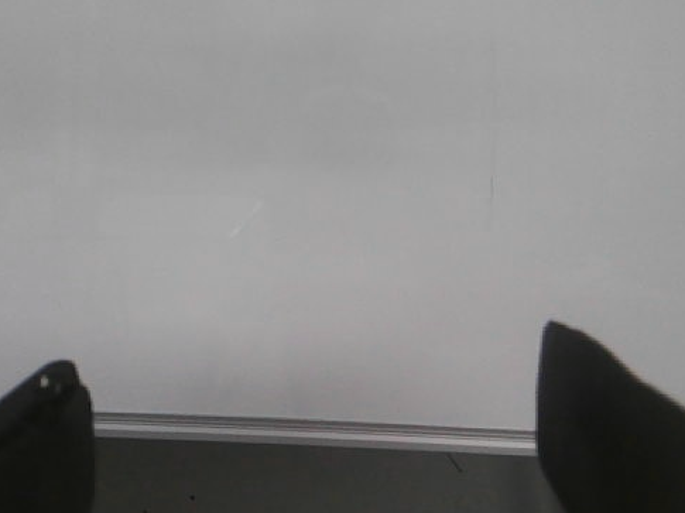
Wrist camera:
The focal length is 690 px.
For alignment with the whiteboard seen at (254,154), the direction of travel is left.
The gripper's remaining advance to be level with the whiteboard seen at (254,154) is 7.8 inches.
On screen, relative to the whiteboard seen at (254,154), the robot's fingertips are lower.
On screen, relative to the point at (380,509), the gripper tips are higher.
